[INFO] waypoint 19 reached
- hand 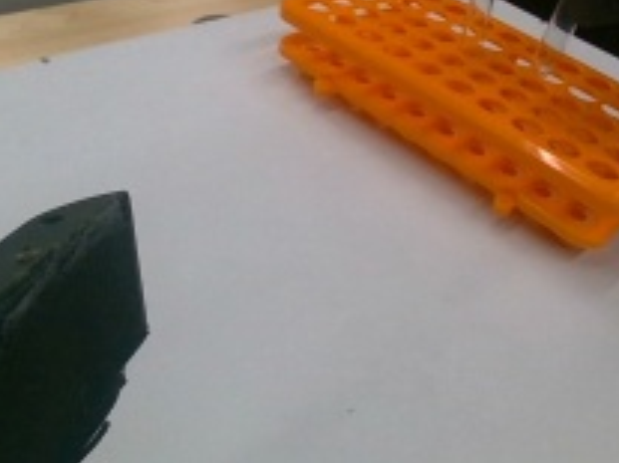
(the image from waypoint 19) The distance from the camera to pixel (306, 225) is 32.1 centimetres.
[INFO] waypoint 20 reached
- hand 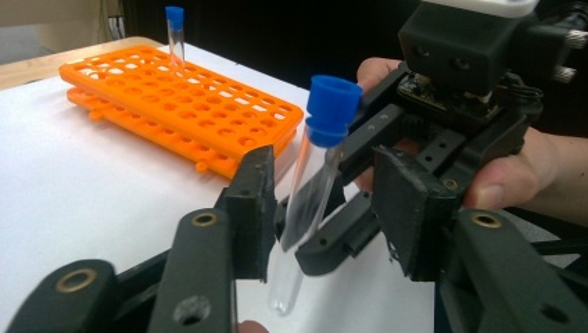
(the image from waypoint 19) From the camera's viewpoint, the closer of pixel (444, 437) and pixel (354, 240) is pixel (444, 437).
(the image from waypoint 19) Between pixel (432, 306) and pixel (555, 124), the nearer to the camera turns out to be pixel (432, 306).
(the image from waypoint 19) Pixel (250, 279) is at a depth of 29.1 centimetres.
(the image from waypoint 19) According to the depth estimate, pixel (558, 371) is 27.1 centimetres from the camera.
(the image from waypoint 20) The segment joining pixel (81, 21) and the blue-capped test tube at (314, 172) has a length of 191.2 centimetres.
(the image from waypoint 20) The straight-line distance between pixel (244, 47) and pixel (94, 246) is 111.5 centimetres.
